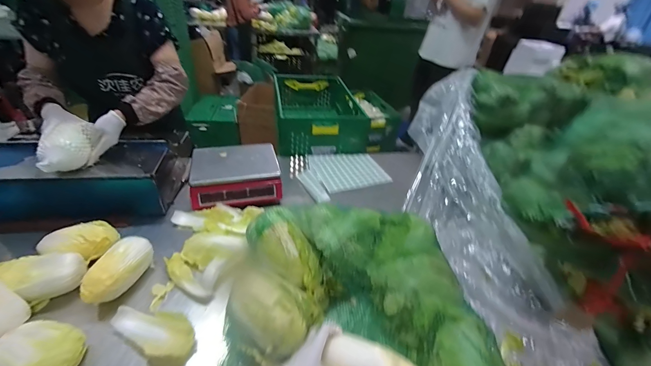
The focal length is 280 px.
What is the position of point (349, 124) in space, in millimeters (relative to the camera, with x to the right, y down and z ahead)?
(104, -258, 1244)

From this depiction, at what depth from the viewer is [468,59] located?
1.784 m

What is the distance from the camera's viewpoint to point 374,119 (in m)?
2.135

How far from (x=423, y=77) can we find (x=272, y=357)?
1.919m

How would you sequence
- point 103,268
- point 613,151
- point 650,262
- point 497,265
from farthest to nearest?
point 497,265
point 103,268
point 613,151
point 650,262

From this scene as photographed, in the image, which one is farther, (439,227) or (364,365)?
(439,227)

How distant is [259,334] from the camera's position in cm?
55.6

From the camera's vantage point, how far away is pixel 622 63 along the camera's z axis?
1.112 meters

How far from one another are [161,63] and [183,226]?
0.556 meters

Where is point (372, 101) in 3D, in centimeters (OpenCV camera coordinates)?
(39.5, -68.6, 235.1)

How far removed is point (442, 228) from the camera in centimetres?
88.9

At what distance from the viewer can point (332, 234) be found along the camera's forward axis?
2.174ft

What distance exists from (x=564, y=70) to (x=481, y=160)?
83.8cm

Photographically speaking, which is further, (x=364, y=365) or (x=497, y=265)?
(x=497, y=265)

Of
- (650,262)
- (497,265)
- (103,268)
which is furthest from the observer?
(497,265)

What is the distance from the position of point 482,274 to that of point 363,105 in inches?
71.36

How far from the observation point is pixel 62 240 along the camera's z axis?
70.5 cm

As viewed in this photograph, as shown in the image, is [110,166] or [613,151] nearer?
[613,151]

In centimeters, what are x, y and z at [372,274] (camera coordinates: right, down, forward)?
(11.7, 22.9, 70.1)

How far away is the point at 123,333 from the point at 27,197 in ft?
1.637

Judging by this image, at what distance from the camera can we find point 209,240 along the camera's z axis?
767 millimetres

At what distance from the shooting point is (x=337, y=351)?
0.515m
